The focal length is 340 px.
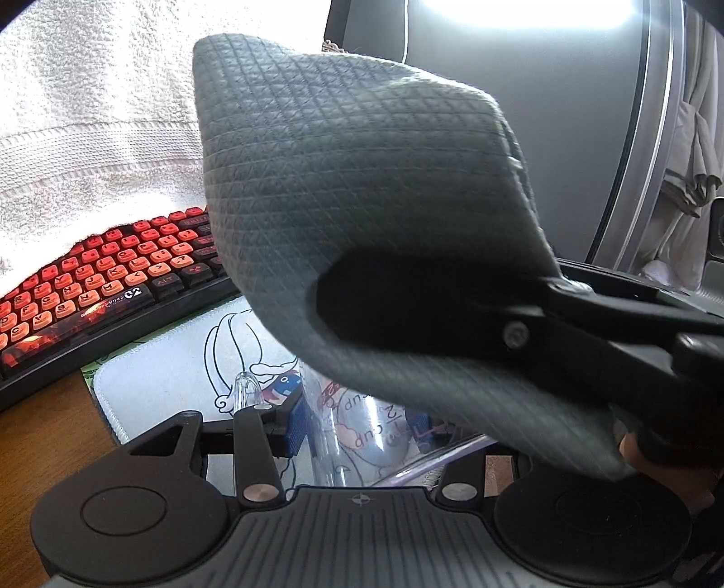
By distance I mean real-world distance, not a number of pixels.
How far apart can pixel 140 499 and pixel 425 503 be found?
0.06m

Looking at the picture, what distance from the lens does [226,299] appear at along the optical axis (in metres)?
0.22

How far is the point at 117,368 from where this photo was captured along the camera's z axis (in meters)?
0.15

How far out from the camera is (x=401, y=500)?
5.8 centimetres

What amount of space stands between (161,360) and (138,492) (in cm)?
13.2

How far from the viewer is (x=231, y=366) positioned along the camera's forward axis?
173 millimetres

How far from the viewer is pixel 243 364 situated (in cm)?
17.4

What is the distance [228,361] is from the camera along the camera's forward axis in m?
0.17

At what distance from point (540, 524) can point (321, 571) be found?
1.55 inches

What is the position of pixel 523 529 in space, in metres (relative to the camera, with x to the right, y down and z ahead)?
(0.028, 0.040, 0.045)

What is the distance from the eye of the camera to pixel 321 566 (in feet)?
0.14

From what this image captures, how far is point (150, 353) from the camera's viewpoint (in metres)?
0.16

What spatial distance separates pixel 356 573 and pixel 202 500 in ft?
0.11

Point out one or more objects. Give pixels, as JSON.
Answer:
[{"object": "clear measuring cup", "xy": [362, 434]}, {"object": "red keyboard", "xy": [104, 276]}]

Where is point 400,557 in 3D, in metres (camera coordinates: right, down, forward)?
(0.006, 0.042, 0.044)
